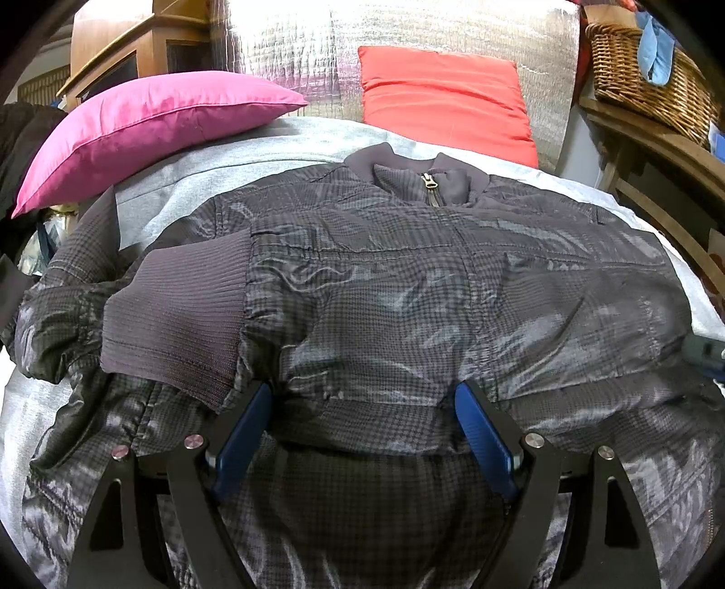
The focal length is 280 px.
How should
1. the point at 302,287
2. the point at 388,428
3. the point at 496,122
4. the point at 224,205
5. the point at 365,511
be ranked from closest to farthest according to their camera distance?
the point at 365,511
the point at 388,428
the point at 302,287
the point at 224,205
the point at 496,122

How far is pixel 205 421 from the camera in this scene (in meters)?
0.099

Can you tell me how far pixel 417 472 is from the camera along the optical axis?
93mm

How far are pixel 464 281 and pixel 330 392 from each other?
0.080 m

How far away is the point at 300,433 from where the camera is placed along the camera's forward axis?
101 millimetres

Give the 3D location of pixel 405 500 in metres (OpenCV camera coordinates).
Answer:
(0.016, 0.070, 0.084)

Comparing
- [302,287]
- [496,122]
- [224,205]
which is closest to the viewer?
[302,287]

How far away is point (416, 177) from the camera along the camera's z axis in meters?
0.232

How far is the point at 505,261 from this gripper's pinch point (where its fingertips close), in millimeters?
101

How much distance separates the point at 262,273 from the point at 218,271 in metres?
0.026

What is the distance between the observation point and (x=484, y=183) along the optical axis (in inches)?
9.36

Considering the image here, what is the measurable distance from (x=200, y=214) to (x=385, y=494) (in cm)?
24.8

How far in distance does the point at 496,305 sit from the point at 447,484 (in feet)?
0.275

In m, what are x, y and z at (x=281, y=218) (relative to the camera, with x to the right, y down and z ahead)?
(-0.048, -0.054, 0.154)

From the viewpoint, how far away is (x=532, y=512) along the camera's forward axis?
42mm

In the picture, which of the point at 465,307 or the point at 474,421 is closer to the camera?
the point at 474,421

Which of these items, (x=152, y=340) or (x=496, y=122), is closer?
(x=152, y=340)

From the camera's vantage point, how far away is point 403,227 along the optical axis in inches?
6.07

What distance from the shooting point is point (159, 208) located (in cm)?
24.4

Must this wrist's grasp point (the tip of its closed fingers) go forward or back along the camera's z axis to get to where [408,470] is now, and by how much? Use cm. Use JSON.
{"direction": "back", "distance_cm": 3.7}

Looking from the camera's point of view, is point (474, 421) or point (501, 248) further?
point (501, 248)

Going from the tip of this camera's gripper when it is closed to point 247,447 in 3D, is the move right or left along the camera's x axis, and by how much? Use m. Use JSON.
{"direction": "left", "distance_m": 0.037}

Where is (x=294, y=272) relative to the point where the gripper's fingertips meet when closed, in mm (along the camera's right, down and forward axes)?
(-32, -52, 0)

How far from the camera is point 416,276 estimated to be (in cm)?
13.0

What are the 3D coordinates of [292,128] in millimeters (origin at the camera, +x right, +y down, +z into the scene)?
(-87, -228, 290)

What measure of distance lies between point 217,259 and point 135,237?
226 millimetres

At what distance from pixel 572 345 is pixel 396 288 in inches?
3.73
